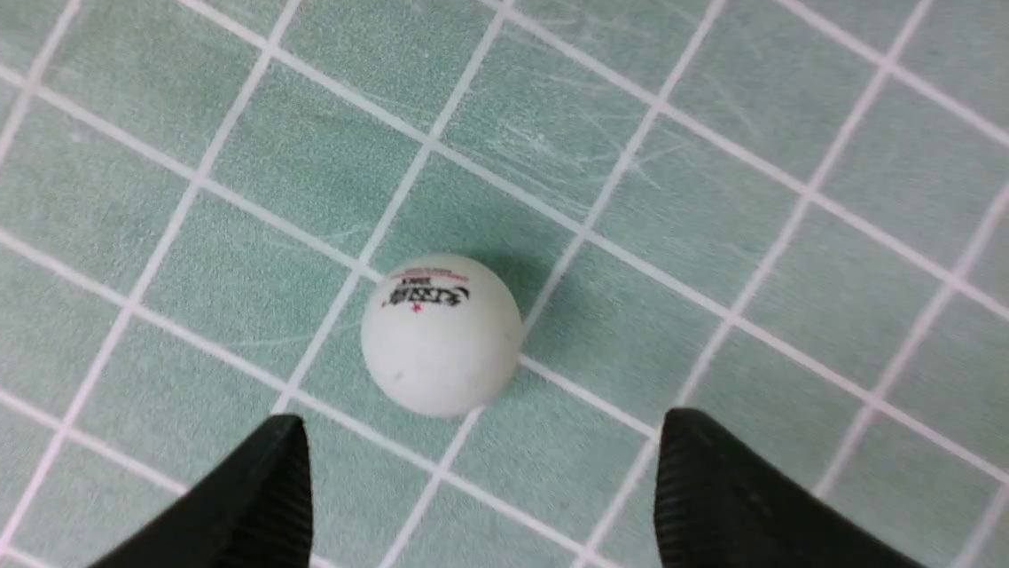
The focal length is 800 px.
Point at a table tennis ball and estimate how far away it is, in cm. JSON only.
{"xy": [443, 331], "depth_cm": 18.2}
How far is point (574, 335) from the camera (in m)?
0.23
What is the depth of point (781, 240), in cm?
22.5
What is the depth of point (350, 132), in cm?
21.8
